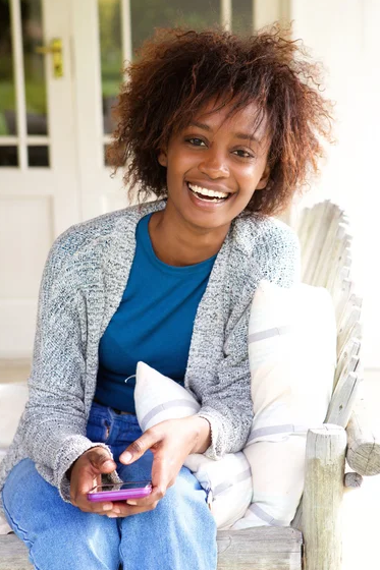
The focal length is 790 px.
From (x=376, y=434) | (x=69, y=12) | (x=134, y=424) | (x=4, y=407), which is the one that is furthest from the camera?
(x=69, y=12)

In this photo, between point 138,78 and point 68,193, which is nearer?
point 138,78

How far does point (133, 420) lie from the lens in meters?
1.63

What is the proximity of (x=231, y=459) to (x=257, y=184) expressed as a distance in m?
0.61

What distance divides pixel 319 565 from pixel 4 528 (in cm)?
61

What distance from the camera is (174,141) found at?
1635mm

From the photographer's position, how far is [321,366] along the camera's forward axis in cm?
153

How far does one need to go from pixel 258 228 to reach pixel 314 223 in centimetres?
78

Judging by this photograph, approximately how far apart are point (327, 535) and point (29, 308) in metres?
3.01

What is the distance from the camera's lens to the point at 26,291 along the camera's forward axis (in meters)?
4.17

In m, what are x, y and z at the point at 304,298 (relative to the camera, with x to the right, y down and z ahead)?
(0.23, 0.03, 1.61)

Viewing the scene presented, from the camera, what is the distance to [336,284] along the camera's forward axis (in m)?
1.91

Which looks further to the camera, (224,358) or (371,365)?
(371,365)

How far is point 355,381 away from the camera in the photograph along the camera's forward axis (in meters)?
1.39

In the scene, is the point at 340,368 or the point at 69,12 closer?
the point at 340,368

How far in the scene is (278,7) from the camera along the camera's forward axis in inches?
152

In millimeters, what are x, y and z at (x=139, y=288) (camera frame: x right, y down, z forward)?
(-108, 8, 1662)

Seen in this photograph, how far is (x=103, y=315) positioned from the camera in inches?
64.2

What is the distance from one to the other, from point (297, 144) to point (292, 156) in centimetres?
4

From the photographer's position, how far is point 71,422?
153cm

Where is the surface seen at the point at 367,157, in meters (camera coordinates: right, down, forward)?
(0.85, -0.61, 3.77)

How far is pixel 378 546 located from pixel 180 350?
1.19 meters

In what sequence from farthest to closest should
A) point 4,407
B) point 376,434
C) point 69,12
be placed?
point 69,12
point 4,407
point 376,434
